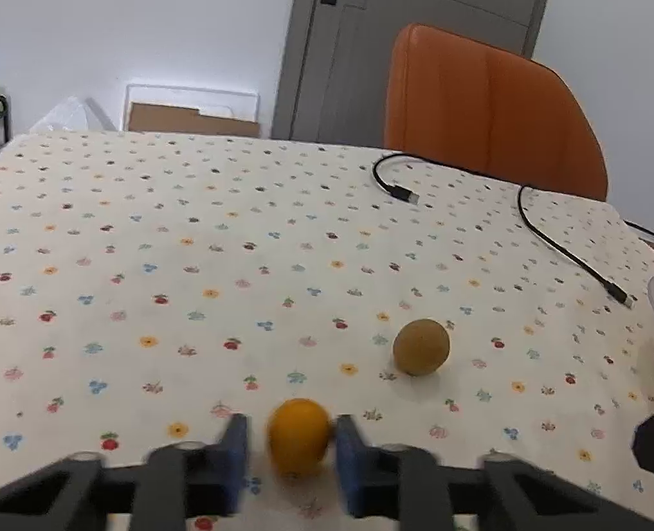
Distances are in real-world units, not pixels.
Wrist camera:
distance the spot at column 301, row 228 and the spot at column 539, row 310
The spot at column 301, row 228 and the spot at column 539, row 310 sit about 0.165 m from each other.
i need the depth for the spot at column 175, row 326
In this image, the depth of the spot at column 175, row 326 is roughly 0.210 m.
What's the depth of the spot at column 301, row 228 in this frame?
Judging by eye, the spot at column 301, row 228 is 0.314 m from the camera.
